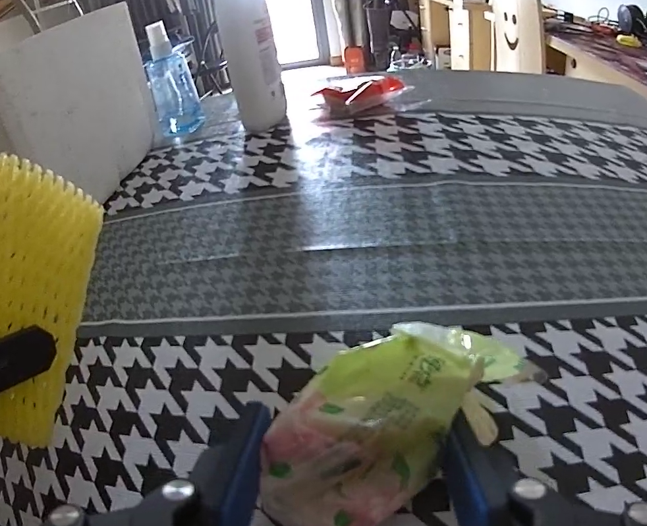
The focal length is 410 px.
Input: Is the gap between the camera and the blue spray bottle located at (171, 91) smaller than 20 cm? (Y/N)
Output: N
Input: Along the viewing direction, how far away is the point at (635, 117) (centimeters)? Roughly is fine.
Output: 32 cm
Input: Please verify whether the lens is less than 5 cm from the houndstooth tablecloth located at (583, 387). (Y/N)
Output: N
